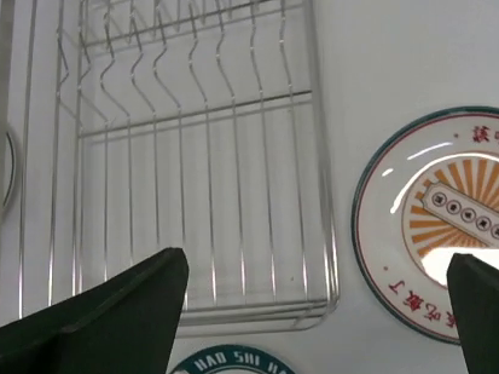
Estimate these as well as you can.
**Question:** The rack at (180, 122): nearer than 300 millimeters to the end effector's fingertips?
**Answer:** No.

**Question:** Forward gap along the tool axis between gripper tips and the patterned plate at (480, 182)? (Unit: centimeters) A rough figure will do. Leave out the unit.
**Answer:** 20

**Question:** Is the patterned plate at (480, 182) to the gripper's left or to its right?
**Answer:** right

